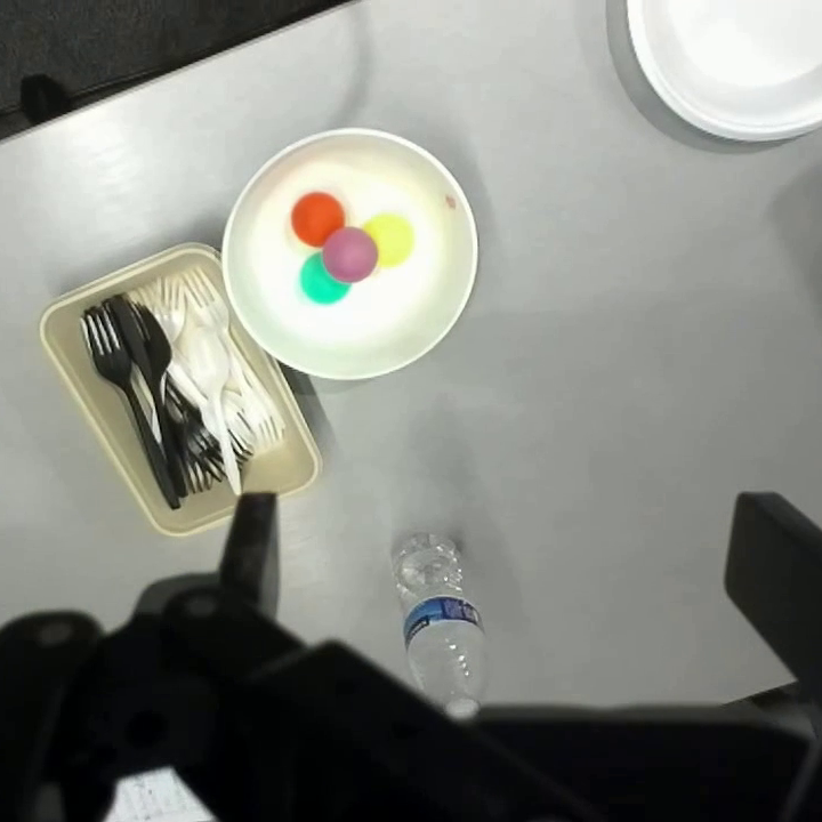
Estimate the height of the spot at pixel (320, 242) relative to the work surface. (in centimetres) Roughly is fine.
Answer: 2
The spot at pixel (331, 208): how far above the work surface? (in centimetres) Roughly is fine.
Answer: 3
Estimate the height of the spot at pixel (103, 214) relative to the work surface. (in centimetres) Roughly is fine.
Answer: 0
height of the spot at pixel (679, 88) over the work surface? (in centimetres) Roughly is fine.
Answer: 2
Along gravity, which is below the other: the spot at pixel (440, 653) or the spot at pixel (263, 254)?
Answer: spot at pixel (263, 254)
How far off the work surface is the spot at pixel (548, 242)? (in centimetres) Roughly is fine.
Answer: 0
